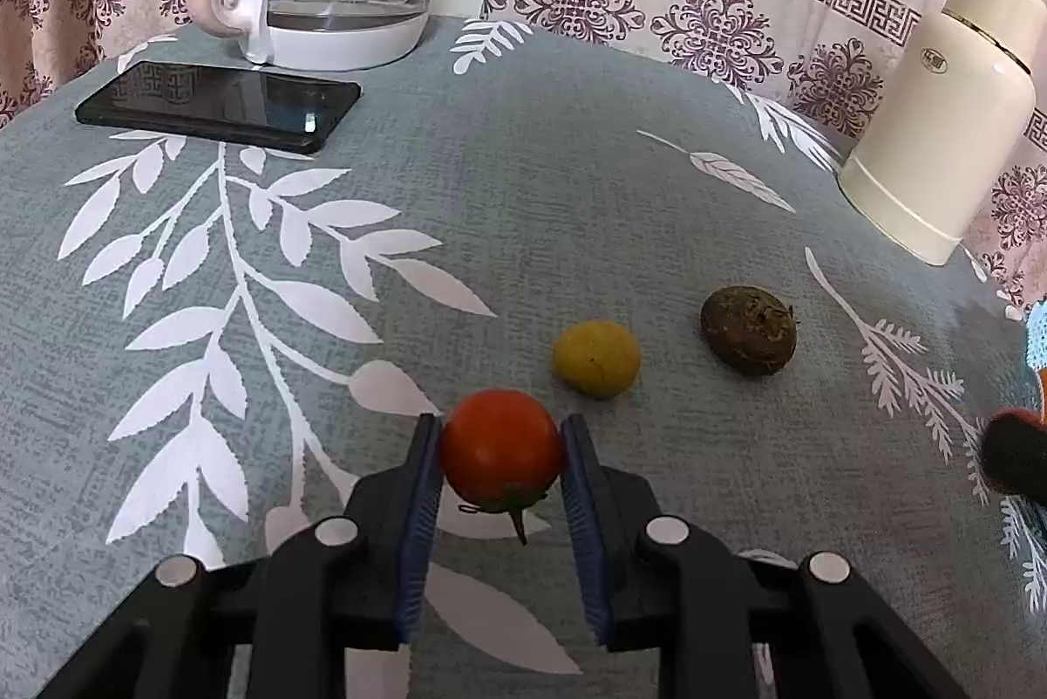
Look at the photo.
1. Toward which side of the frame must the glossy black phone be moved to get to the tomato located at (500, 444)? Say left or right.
right
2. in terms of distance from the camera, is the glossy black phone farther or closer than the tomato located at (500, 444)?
farther
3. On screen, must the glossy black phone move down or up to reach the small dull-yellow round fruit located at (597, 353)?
down
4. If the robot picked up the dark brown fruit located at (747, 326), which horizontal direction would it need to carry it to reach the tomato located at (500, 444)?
left
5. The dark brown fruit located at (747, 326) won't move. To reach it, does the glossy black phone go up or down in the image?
down
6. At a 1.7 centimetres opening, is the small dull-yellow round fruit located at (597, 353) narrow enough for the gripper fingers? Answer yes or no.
no
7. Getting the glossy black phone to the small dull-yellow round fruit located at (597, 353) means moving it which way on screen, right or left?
right
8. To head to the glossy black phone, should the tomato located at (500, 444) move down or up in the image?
up
